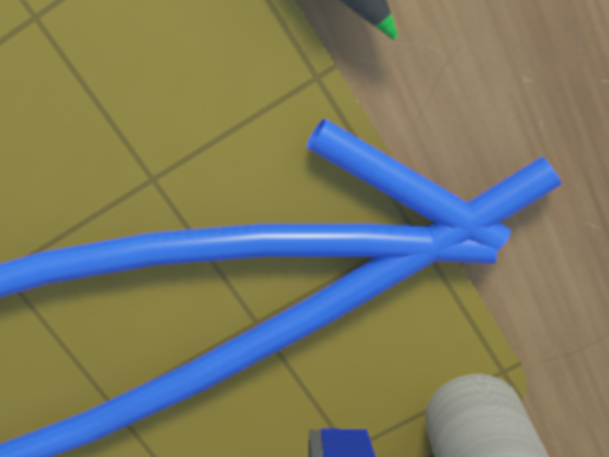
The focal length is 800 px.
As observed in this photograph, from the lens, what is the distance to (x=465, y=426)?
169 millimetres

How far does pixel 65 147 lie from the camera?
158mm

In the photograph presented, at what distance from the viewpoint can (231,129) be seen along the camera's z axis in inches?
6.22

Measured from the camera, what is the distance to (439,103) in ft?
0.524

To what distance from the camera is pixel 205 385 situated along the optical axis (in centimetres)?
17.4
